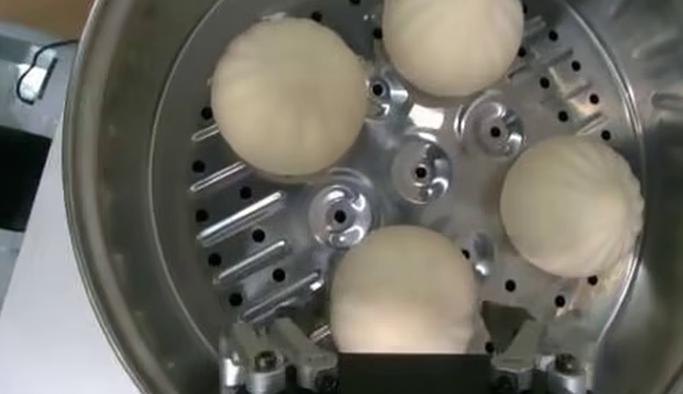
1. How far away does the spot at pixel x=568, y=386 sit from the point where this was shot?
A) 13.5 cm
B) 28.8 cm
A
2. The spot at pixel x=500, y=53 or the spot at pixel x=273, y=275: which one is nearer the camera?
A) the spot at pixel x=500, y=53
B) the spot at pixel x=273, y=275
A
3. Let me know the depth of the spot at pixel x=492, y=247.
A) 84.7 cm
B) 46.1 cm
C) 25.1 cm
C
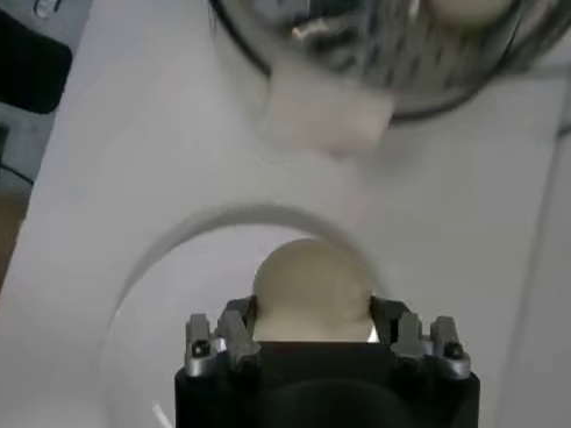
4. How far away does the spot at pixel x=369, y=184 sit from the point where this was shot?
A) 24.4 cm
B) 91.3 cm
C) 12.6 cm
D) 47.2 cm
D
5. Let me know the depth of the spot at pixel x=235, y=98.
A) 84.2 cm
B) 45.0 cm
B
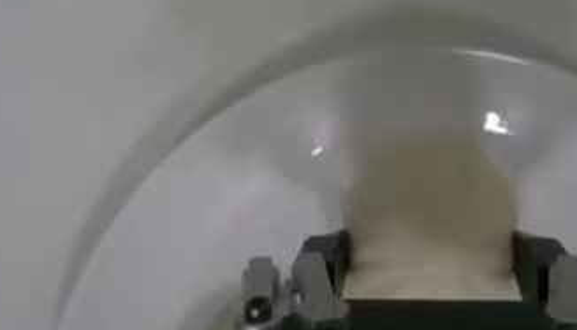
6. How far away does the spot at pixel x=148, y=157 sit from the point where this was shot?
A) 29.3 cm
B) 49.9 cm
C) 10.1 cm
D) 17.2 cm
A
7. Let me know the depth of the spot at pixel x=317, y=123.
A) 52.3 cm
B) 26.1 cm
B
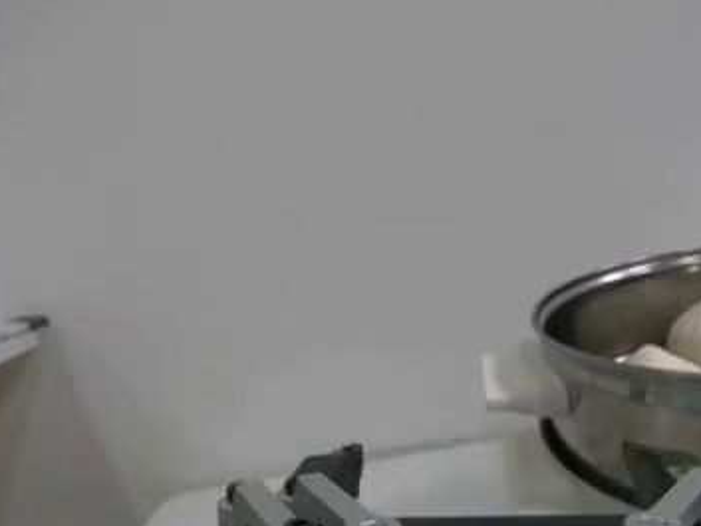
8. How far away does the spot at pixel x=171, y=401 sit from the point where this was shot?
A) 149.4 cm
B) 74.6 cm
B
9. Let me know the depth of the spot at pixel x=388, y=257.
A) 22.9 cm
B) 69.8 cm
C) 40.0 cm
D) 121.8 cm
B
